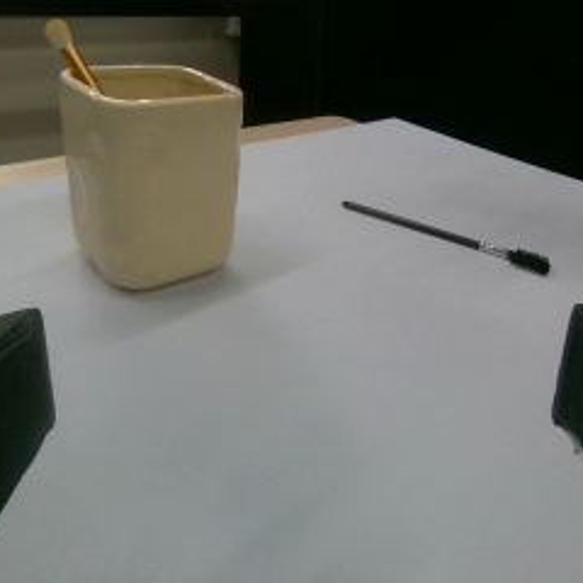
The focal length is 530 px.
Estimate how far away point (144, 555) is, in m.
0.18
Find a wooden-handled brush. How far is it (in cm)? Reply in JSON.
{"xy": [59, 35], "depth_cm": 27.8}
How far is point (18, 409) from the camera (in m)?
0.08
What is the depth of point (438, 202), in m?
0.47
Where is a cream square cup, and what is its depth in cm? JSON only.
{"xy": [151, 132], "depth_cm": 25.4}
